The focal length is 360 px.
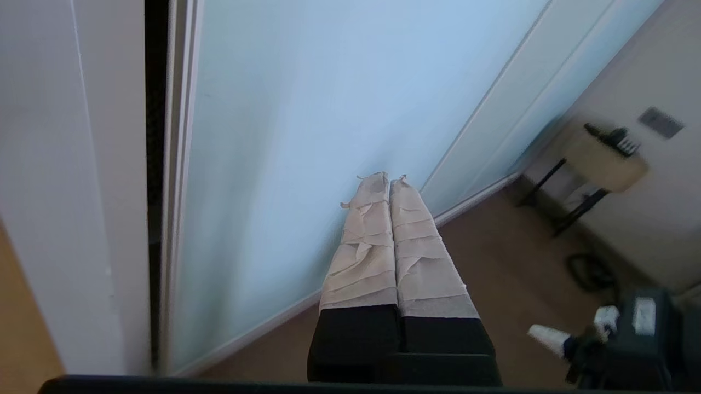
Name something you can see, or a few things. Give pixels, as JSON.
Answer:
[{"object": "sliding wardrobe door", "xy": [306, 137]}]

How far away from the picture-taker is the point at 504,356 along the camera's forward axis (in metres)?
1.440

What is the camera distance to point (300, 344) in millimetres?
1151

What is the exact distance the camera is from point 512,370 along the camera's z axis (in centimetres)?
140.0
